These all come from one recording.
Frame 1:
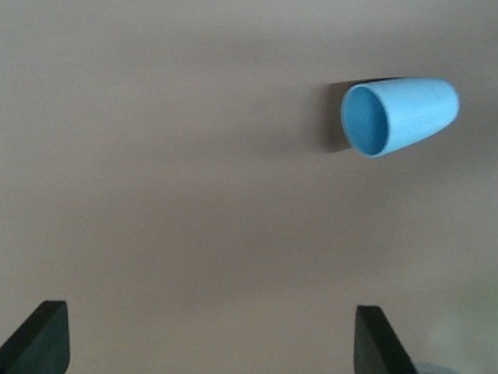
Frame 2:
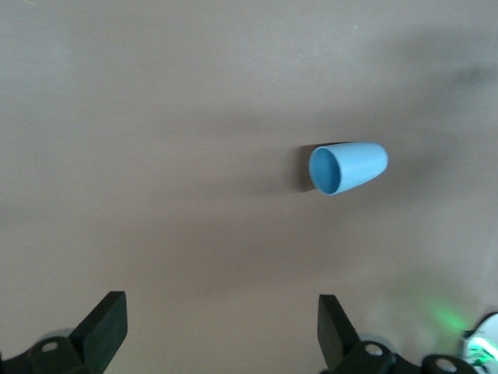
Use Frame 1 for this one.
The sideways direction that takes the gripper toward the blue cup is right.
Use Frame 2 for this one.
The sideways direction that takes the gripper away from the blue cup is left.
